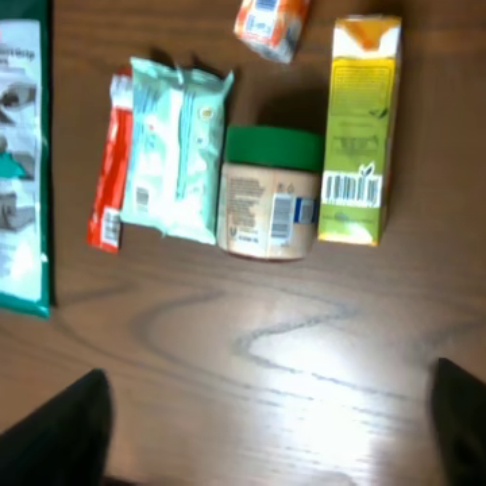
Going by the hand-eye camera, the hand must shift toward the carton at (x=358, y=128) up.
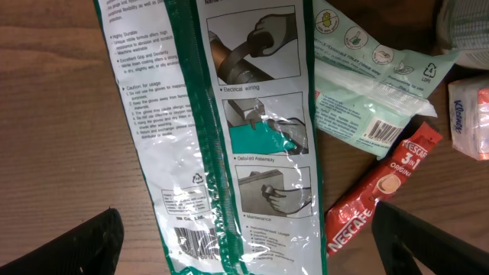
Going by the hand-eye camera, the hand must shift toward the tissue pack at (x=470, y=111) up.
